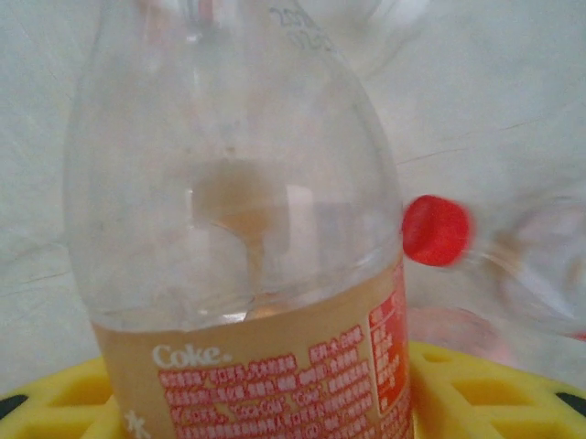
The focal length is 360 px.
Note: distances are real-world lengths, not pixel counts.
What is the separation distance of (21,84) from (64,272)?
0.265 feet

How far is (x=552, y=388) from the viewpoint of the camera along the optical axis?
0.064 m

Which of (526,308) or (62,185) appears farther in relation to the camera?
(526,308)

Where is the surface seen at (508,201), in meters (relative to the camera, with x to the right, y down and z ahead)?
(0.124, -0.011, 0.201)

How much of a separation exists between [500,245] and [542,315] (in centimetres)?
4.1

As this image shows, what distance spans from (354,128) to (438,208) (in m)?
0.063

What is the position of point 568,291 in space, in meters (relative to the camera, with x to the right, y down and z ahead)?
(0.127, 0.032, 0.162)

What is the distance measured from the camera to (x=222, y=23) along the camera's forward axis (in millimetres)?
165

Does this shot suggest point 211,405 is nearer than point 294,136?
Yes

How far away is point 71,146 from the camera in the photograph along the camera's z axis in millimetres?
157

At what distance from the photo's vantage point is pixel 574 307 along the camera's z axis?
0.520 feet

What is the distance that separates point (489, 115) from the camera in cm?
19.4

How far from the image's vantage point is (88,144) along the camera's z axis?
16.0cm

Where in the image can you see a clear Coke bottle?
(239, 230)

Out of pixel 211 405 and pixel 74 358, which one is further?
pixel 74 358

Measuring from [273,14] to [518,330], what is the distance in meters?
0.221

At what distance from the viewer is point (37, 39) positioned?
14.7 cm

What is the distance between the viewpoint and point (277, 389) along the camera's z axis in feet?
0.166
